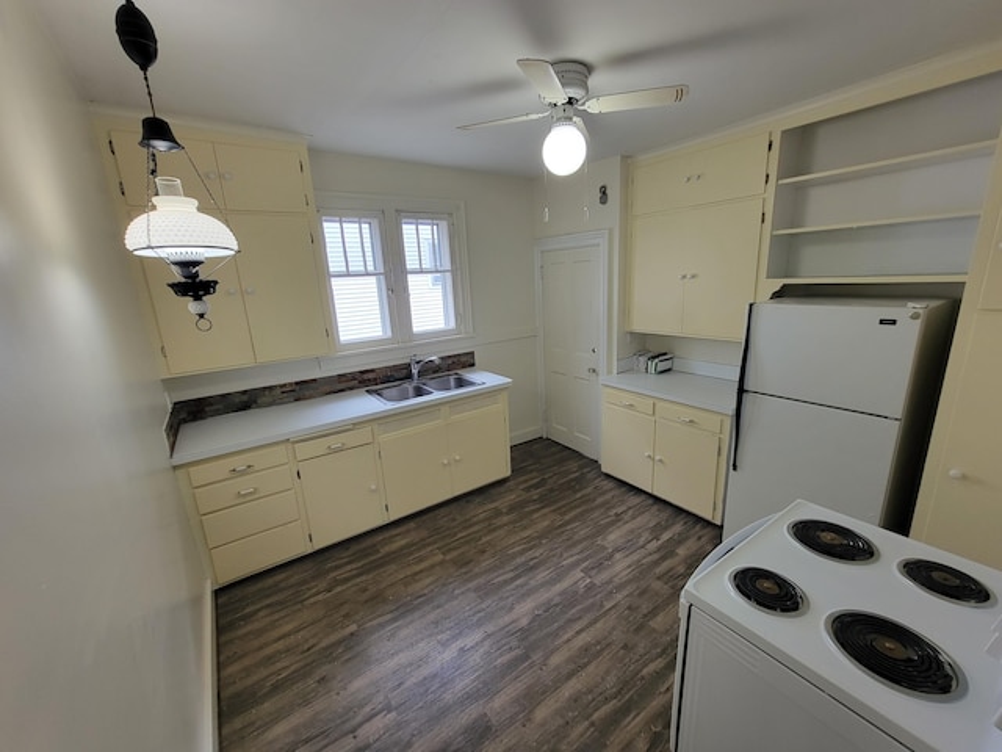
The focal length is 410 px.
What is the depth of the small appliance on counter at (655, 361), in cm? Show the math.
Edges: (635, 362), (674, 363)
Actual size: about 31.6 cm
Size in pixels = sqrt((674 - 635)^2 + (363 - 362)^2) = 39 px
Distance = focal length * actual size / size in pixels = 410 * 31.6 / 39 = 332.2 cm
